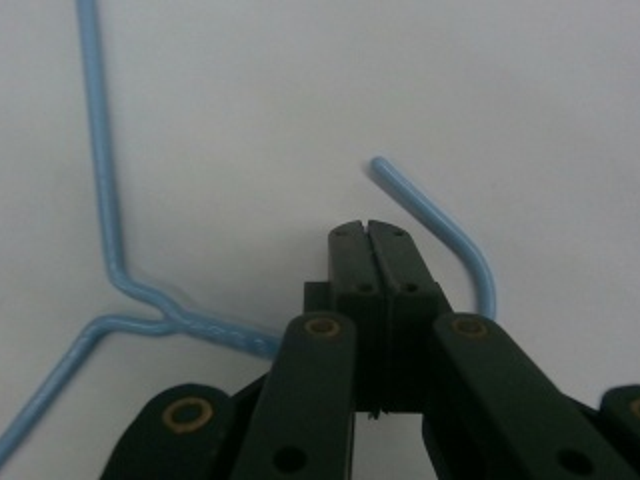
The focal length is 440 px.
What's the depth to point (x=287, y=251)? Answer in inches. 4.6 inches
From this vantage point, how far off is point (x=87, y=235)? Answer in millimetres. 117 millimetres
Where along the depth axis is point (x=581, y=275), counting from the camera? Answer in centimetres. 11.4 centimetres
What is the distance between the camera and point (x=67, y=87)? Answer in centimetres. 12.1 centimetres
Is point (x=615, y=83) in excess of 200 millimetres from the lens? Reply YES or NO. NO
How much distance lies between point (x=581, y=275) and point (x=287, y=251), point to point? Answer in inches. 3.1 inches
